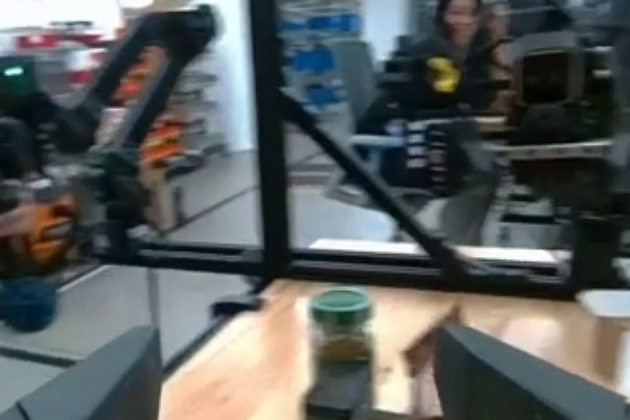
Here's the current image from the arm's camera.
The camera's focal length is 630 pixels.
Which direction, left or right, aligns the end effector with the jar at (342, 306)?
right
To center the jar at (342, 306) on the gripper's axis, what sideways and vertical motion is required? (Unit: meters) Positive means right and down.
(0.057, 0.126)
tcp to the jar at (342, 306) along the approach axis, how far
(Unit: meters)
0.291
